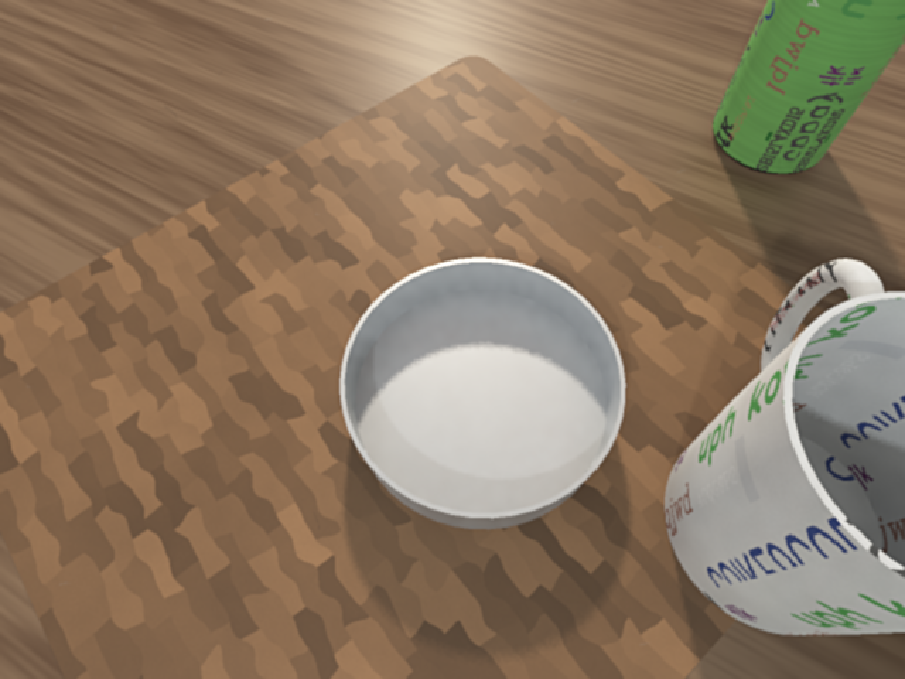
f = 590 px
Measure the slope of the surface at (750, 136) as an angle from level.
approximately 90°
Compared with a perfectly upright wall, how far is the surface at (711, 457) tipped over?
approximately 1°
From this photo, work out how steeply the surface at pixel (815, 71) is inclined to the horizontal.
approximately 90°
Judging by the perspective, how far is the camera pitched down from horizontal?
approximately 61°
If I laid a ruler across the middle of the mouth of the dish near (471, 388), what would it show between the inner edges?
approximately 118 mm
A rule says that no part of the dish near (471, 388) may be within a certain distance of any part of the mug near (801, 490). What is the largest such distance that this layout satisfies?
approximately 29 mm
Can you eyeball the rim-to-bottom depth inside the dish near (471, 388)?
approximately 23 mm
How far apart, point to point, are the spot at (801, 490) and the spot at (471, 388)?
approximately 148 mm
